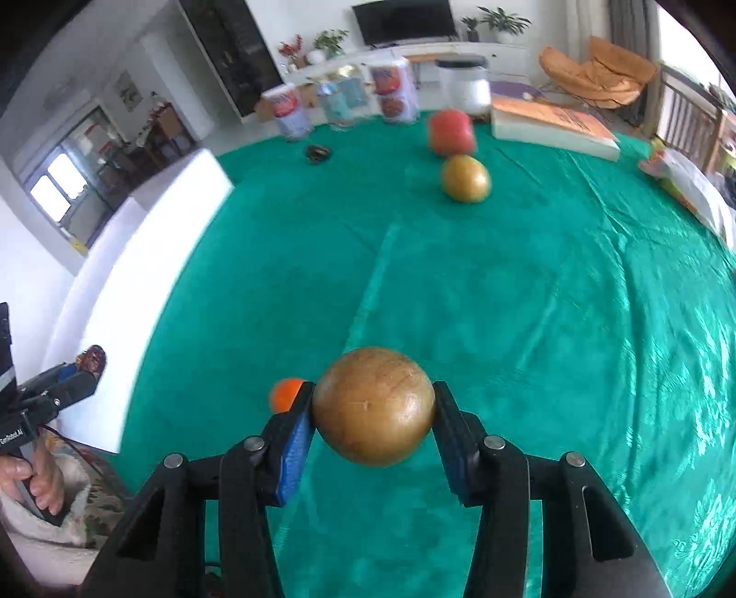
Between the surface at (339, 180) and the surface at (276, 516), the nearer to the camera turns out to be the surface at (276, 516).
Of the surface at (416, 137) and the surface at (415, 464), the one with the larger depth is the surface at (416, 137).
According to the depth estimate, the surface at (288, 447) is 0.08 m from the camera.
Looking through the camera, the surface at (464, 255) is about 0.23 m away.
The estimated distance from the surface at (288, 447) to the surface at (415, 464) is 0.12 m.
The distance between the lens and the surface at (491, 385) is 0.18 m.
